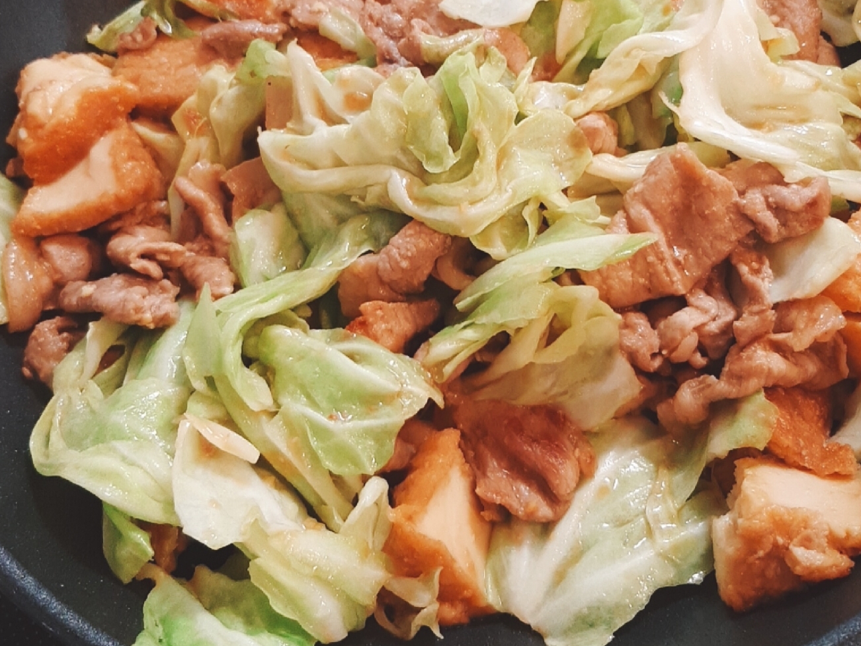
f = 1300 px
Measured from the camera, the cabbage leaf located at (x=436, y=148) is 32.4 cm away.
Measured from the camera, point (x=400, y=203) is 32.7 cm away.
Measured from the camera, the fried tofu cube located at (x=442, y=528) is 30.4 cm away.
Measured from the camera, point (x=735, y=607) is 29.3 cm away.
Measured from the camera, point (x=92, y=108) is 36.1 cm away.
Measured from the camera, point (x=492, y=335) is 31.9 cm away.
